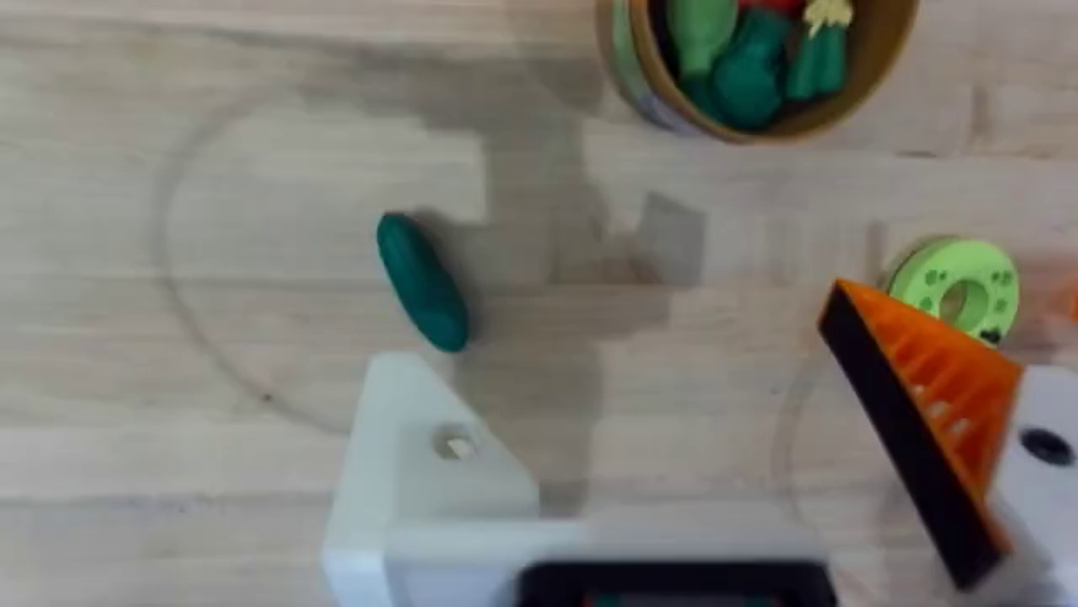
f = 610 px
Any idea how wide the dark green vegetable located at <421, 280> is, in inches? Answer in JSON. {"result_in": 1.3}
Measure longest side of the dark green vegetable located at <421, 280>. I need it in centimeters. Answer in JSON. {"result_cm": 8.9}
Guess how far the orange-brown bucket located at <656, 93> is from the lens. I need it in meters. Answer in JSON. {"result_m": 0.326}
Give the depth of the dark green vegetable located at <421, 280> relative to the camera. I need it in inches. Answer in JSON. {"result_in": 14.1}
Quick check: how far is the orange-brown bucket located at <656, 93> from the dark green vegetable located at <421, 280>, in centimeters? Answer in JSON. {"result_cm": 16.6}
